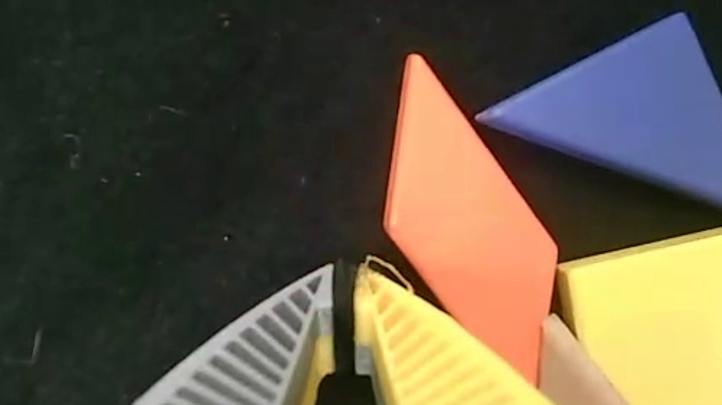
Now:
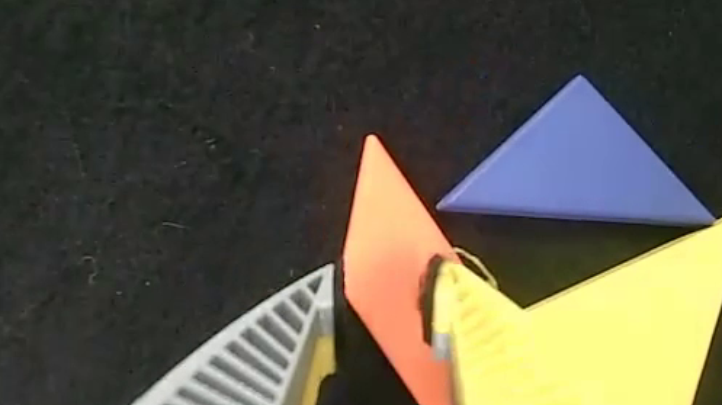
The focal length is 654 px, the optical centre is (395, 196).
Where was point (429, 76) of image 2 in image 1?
out of view
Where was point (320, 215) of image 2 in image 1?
[343, 121]
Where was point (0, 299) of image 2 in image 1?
out of view
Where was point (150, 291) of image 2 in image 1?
[141, 183]
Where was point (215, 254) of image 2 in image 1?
[219, 151]
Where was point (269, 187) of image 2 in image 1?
[287, 81]
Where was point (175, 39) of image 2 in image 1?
out of view
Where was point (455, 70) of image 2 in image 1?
out of view
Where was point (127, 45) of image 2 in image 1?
out of view
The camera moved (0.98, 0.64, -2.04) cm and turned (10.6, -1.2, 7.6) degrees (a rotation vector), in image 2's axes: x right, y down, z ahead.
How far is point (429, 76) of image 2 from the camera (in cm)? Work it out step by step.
In image 1: out of view, so can't triangulate
Depth ≈ 16.8 cm
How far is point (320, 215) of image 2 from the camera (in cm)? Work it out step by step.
In image 1: (343, 121)
Lens distortion: small
Corrected for the turn = (343, 121) rotated by (-10.6, 1.2, -7.6) degrees = (355, 249)
Parallax in x = 355 - 320 = 35 px
Pixels from centre = 355 - 395 = -40 px
Depth = (focal length · move right - pixels from centre · move ahead) / parallax = (654 · 0.98 - (-40) · (-2.04)) / 35 = (640.92 - 81.6) / 35 = 559.32 / 35 = 16.0 cm
